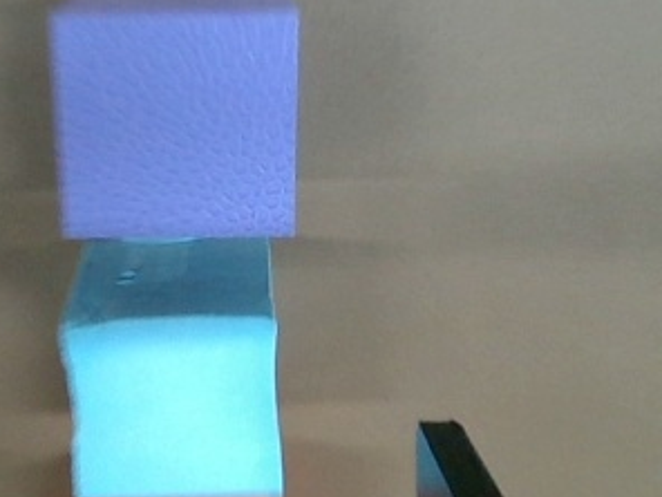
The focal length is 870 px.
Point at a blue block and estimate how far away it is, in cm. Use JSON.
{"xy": [166, 327], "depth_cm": 20.8}
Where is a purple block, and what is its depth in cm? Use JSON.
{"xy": [173, 74], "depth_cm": 21.2}
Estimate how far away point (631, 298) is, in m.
0.297
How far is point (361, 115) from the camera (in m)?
0.277
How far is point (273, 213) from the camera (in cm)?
22.5
